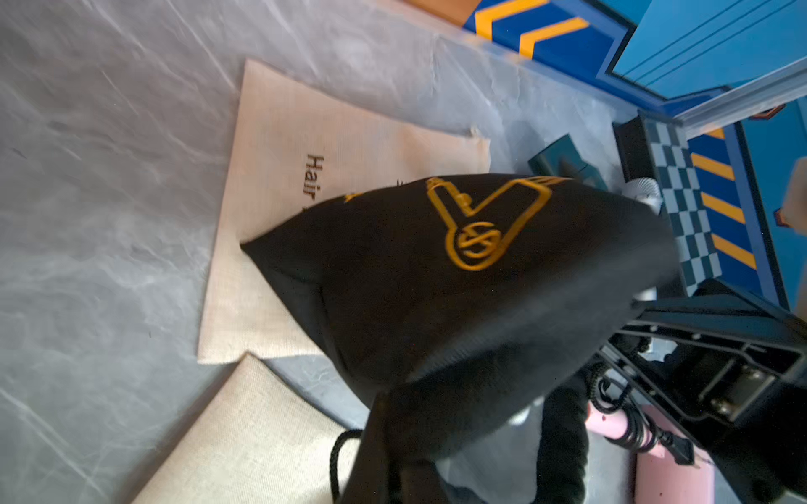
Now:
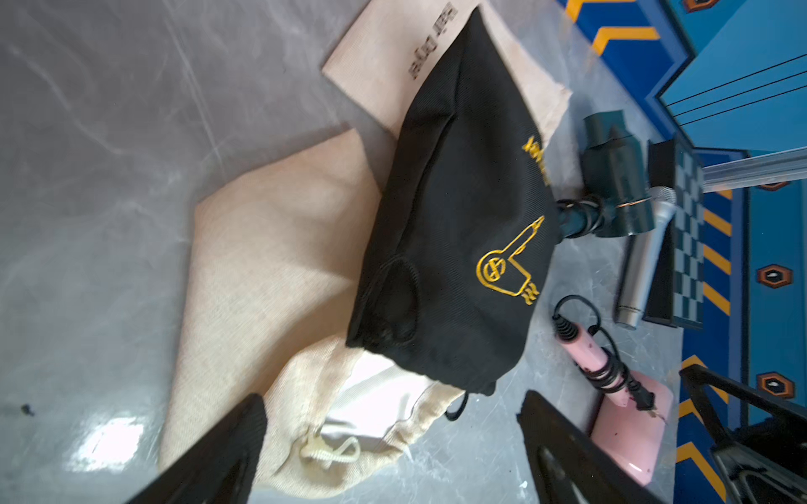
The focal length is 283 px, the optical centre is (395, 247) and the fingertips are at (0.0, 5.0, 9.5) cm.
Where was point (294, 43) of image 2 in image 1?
[153, 294]
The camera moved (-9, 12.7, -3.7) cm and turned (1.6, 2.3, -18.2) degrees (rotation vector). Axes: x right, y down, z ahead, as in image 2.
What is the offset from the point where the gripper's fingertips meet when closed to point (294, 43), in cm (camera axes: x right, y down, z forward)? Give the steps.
Same point in image 1: (153, 294)
Lens distortion: small, but non-square pixels can throw off triangulation
Estimated depth ~ 21.4 cm
Right of the camera ~ -7.6 cm
Down from the camera ~ -14.5 cm
Offset = (right, down, depth) - fingertips = (-7.6, -14.5, 21.4) - (0.0, 5.0, 9.5) = (-7.6, -19.5, 11.9) cm
Between the fingers? no
